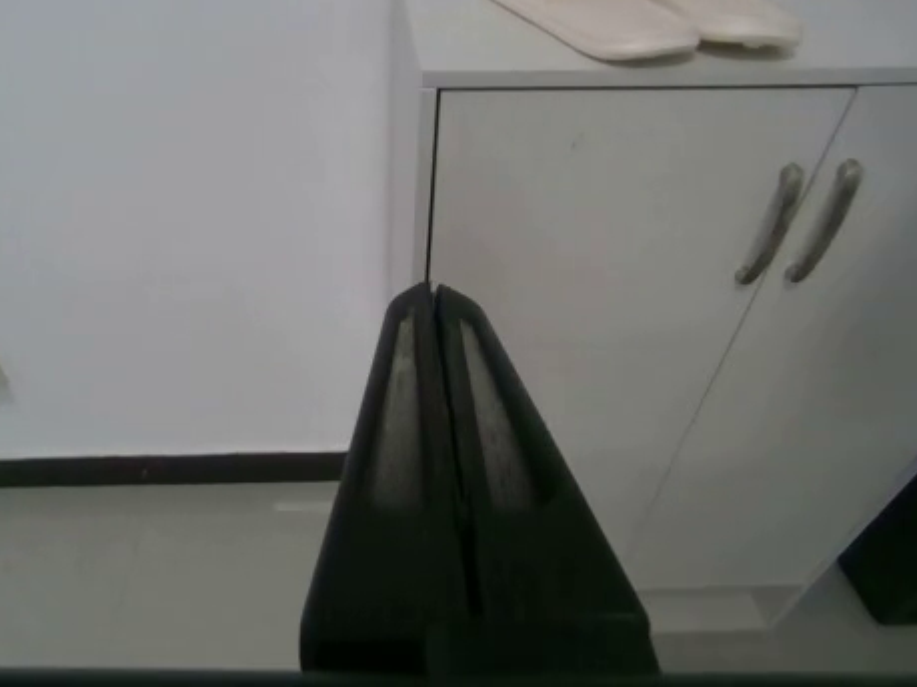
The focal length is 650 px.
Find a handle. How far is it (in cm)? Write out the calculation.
Position in the image: (847, 183)
Edge pixels: (795, 284), (857, 162)
Span in pixels = sqrt((857 - 795)^2 + (284 - 162)^2) = 137 px
Actual span ≈ 7.6 cm
Depth = focal length * actual span / span in pixels = 650 * 7.6 / 137 = 36.1 cm
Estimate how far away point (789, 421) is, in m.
0.49
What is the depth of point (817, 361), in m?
0.45
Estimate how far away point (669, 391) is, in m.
0.46
